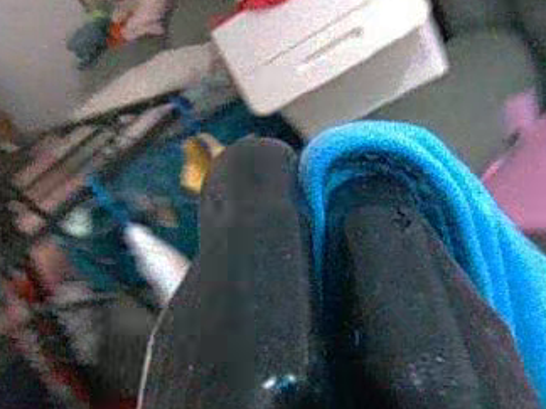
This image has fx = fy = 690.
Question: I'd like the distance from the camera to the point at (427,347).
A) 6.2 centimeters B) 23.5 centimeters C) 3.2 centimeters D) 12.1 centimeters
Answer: A) 6.2 centimeters

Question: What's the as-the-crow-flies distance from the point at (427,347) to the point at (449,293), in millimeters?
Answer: 8 millimeters

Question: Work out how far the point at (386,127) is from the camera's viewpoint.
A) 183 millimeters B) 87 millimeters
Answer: B) 87 millimeters

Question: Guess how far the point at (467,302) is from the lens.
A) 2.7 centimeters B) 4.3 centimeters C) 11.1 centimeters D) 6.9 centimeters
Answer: D) 6.9 centimeters

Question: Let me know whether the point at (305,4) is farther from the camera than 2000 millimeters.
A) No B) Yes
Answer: A) No

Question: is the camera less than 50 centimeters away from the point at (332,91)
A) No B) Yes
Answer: A) No

